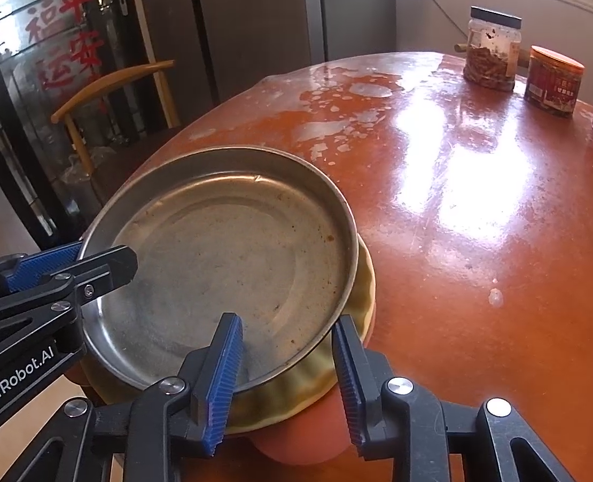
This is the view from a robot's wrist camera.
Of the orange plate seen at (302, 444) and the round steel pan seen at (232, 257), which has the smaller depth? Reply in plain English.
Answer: The orange plate sits closer.
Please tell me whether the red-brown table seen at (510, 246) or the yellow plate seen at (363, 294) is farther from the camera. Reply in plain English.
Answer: The red-brown table, by depth.
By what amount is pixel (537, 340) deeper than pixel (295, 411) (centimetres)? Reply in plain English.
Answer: It's 4.2 cm deeper.
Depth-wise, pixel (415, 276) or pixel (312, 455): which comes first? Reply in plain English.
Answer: The closer one is pixel (312, 455).
